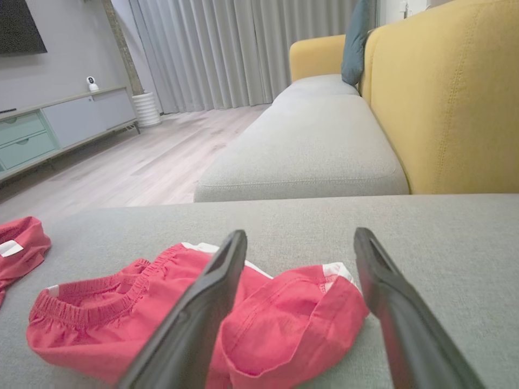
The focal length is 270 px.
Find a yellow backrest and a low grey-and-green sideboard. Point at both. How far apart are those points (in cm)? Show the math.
Yellow backrest: at (492, 79), depth ≈ 43.5 cm
Low grey-and-green sideboard: at (8, 142), depth ≈ 172.9 cm
Difference across the image ≈ 231.9 cm
Depth difference = 172.9 - 43.5 = 129.4 cm
Distance = √(difference across the image² + depth difference²) = √(231.9² + 129.4²) = 265.6 cm
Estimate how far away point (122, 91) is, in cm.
272.6
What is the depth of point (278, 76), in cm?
357.5
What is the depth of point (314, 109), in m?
1.186
